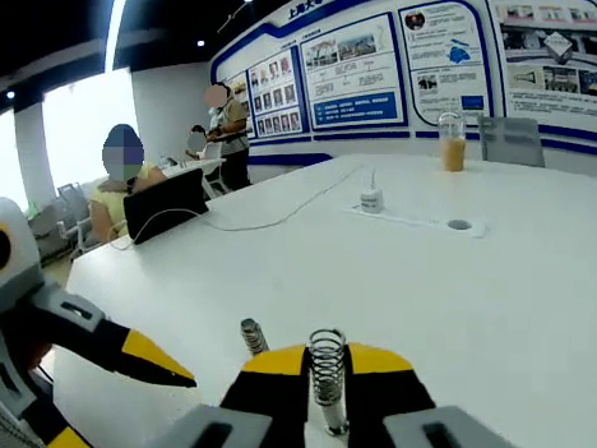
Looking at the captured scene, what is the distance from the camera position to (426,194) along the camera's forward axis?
0.54 m

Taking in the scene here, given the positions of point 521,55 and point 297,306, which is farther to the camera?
point 521,55

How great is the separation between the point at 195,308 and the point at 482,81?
214.6 cm

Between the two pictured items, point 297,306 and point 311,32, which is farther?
point 311,32

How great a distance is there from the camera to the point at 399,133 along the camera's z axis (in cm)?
216.0

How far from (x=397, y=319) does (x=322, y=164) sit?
2.984 feet

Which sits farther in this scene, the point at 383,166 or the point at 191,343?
the point at 383,166

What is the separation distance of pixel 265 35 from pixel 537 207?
141.87 inches

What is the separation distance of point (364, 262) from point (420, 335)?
144 mm

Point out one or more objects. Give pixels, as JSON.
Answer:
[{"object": "coil spring", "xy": [324, 370]}]

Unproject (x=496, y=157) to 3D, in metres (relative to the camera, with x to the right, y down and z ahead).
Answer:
(1.152, -0.391, 1.227)

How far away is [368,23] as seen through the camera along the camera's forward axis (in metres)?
1.87

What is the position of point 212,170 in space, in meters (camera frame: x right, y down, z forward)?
(-0.748, -0.454, 2.204)

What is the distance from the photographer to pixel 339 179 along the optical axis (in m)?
0.78

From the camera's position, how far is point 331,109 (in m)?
2.63

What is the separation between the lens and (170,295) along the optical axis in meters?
0.34

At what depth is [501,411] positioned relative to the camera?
0.358ft

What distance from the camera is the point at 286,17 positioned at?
8.231 ft
